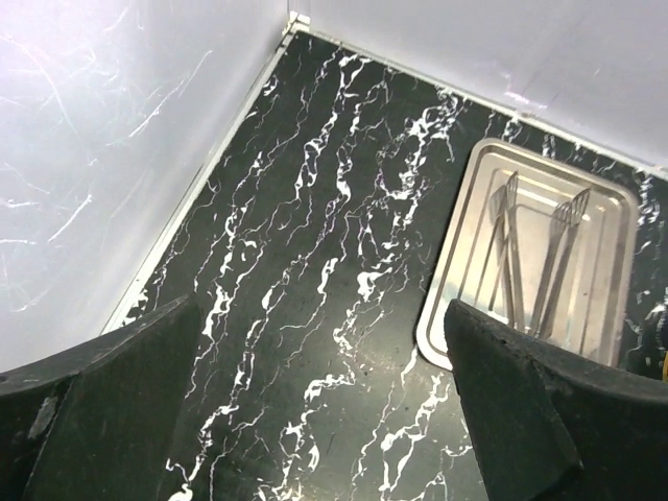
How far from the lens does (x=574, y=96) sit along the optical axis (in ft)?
1.971

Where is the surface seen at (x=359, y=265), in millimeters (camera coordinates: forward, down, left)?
(545, 16, -44)

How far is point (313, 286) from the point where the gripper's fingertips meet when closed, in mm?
384

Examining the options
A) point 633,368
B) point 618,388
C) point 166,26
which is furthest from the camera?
point 633,368

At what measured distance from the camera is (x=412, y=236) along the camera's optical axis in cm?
56.4

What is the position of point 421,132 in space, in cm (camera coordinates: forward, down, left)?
(61.6, -18.3, -14.3)

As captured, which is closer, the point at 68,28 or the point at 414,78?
the point at 68,28

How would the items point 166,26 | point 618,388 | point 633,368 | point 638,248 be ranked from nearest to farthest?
point 618,388 < point 166,26 < point 633,368 < point 638,248

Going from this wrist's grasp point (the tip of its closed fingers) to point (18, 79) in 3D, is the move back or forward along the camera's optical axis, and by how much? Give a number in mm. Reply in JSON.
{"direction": "forward", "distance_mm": 132}

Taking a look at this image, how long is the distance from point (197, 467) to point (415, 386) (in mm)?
271

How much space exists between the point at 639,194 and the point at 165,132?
0.679 meters

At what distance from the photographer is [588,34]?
52.1cm

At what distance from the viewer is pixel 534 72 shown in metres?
0.594

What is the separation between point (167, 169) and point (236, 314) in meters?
0.204

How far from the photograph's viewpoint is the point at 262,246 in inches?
21.40

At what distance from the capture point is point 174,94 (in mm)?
465

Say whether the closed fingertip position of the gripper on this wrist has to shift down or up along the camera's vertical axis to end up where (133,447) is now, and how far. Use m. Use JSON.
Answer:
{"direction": "down", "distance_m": 0.027}

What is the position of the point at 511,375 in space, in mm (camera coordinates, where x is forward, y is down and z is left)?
(96, 29, -44)

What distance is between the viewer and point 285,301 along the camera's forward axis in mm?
524

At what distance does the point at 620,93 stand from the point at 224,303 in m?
0.616

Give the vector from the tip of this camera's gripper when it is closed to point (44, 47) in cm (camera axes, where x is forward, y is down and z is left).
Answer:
(14.0, -16.6, 20.0)

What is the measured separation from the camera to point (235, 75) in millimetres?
584

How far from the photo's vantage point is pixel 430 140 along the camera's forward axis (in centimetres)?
61.3

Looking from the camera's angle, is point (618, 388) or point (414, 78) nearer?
point (618, 388)

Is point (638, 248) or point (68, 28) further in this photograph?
point (638, 248)

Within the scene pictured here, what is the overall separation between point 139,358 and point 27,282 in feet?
1.167

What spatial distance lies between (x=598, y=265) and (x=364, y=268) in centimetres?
33.2
